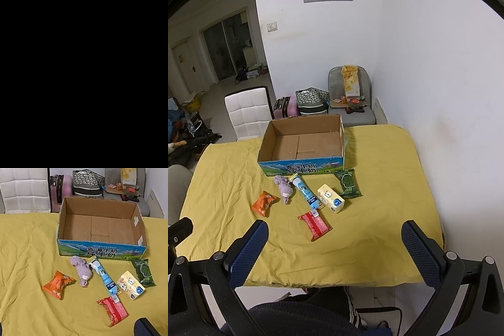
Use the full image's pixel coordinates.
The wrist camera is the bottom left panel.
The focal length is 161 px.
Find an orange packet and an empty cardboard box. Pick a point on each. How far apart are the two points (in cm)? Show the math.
Orange packet: at (58, 287), depth ≈ 53.3 cm
Empty cardboard box: at (101, 224), depth ≈ 68.8 cm
Gap in the image plane ≈ 31.7 cm
Depth gap = 68.8 - 53.3 = 15.5 cm
Total distance = √(gap in the image plane² + depth gap²) = √(31.7² + 15.5²) = 35.3 cm
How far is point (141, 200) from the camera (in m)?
1.214
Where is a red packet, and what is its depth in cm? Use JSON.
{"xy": [113, 311], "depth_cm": 50.1}
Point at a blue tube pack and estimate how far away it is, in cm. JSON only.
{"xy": [104, 277], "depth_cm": 55.8}
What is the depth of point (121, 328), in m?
0.485
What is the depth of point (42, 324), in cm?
49.6
